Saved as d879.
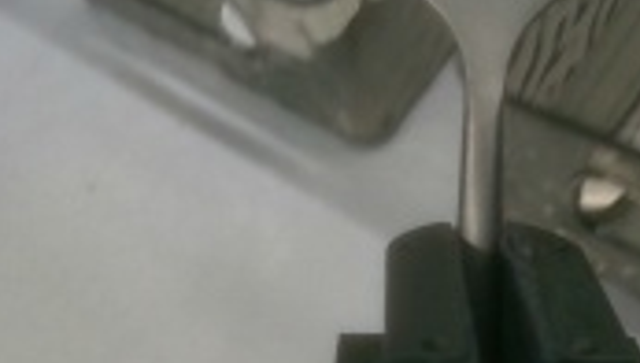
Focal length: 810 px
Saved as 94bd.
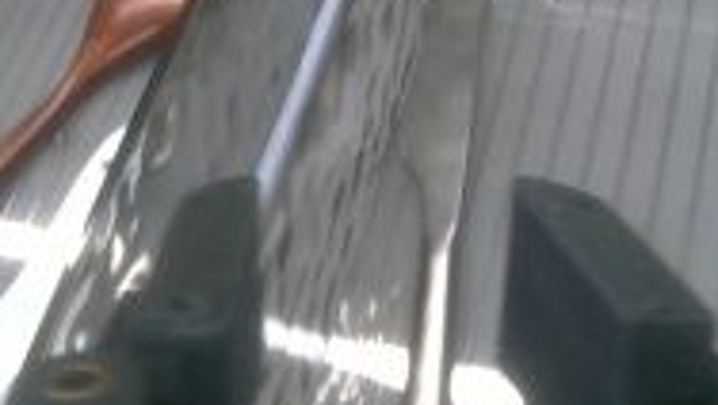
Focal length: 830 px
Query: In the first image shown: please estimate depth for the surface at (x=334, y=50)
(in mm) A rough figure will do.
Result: 228 millimeters
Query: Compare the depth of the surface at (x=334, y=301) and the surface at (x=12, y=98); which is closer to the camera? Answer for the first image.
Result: the surface at (x=334, y=301)
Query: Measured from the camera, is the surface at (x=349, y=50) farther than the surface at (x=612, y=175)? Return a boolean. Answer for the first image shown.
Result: true
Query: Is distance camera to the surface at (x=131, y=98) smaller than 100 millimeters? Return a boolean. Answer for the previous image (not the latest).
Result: false
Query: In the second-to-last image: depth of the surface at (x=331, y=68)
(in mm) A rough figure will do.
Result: 234 millimeters
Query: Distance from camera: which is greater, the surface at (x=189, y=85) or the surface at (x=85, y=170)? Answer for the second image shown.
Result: the surface at (x=85, y=170)
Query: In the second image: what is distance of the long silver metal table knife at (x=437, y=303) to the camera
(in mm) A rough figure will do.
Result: 241 millimeters
